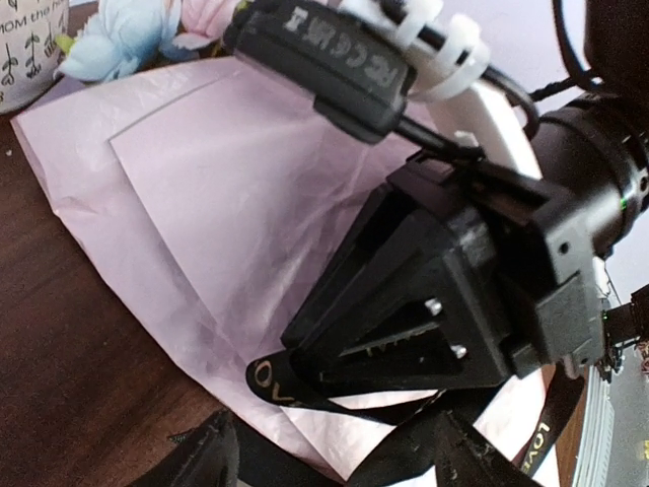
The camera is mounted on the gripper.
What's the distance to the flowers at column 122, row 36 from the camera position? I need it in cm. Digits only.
10.3
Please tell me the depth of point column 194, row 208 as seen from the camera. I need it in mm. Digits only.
128
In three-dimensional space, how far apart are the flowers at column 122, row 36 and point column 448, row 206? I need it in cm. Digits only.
14.3
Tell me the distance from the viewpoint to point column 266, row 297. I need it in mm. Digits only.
139
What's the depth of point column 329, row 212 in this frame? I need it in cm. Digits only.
14.5
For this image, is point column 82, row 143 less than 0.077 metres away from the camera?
nope
